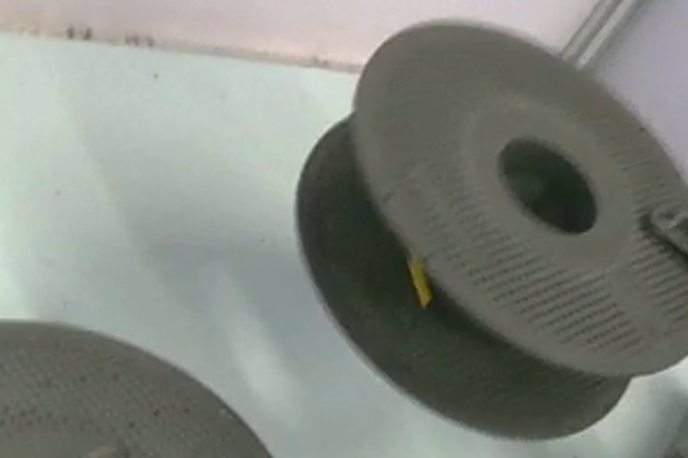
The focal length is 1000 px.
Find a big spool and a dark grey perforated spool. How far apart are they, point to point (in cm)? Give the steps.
Big spool: pixel (503, 287), depth ≈ 40.7 cm
Dark grey perforated spool: pixel (517, 170), depth ≈ 46.9 cm
Difference in the image plane ≈ 5.9 cm
Depth difference = 46.9 - 40.7 = 6.2 cm
Total distance = √(difference in the image plane² + depth difference²) = √(5.9² + 6.2²) = 8.6 cm
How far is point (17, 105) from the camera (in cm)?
59.9
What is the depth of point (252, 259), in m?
0.62
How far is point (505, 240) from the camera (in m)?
0.42
